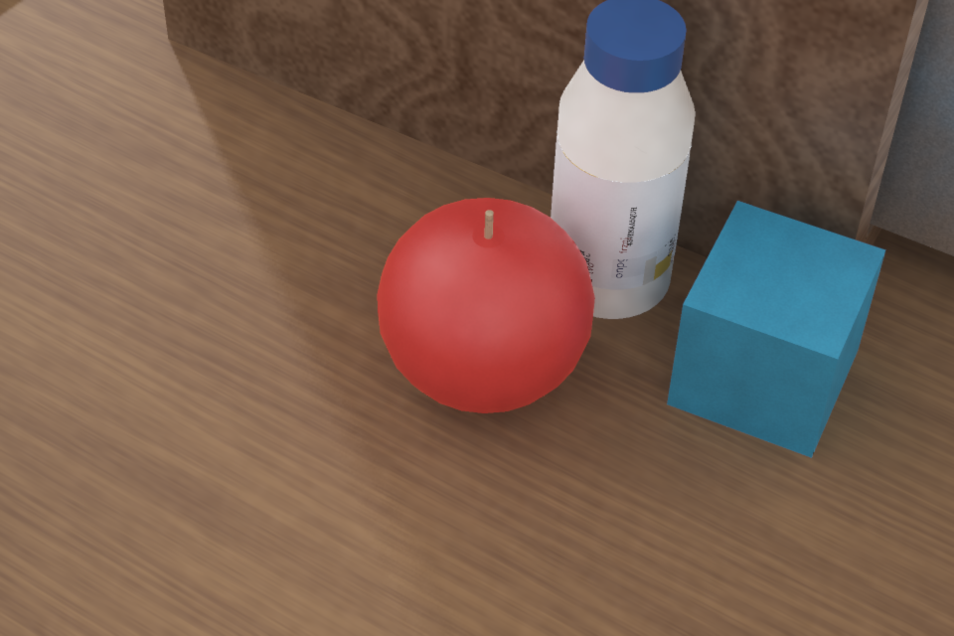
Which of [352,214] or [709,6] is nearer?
[709,6]

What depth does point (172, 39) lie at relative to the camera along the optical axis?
0.71 meters

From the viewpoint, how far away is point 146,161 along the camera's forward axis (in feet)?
2.19

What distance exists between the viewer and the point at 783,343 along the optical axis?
55.5 centimetres

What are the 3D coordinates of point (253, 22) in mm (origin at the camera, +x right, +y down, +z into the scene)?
(-83, -109, 680)

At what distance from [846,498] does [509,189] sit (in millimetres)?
170

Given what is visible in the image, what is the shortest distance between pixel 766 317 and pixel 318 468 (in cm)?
14.8

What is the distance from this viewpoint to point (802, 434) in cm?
58.1

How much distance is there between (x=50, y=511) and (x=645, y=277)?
0.21 m

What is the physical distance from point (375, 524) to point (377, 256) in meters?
0.11

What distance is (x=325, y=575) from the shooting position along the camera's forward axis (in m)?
0.55

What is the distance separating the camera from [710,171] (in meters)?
0.61

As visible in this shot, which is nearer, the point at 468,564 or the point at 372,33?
the point at 468,564

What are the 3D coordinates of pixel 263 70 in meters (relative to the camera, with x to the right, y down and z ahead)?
(-0.081, -0.094, 0.696)

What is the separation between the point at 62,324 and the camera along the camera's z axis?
2.025 feet

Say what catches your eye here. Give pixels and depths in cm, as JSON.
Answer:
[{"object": "block", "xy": [773, 327], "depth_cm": 55.7}]

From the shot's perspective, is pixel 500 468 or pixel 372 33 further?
pixel 372 33

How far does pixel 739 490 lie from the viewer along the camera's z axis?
57.8 centimetres
